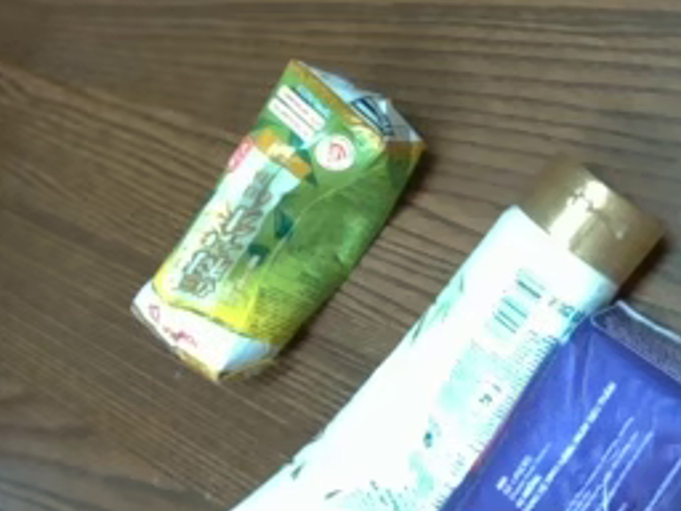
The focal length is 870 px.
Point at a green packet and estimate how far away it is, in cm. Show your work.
Position in the image: (288, 222)
Edge pixels: (192, 362), (369, 93)
Span in pixels = √((369 − 192)² + (362 − 93)²) = 322 px
Actual span ≈ 13.1 cm
Depth = focal length × actual span / span in pixels = 870 × 13.1 / 322 = 35.4 cm
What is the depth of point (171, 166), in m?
0.440
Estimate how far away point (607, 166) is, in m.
0.336
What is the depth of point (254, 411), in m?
0.393
